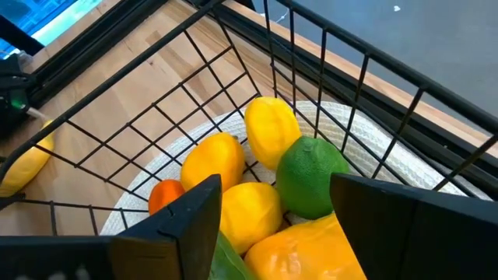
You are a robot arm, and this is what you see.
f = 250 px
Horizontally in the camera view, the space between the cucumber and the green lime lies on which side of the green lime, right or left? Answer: Left.
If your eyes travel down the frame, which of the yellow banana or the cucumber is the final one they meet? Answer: The cucumber.
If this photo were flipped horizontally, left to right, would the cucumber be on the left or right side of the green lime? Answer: Right.
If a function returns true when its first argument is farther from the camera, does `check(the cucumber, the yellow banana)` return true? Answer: No.
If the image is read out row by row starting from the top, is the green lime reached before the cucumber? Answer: Yes.
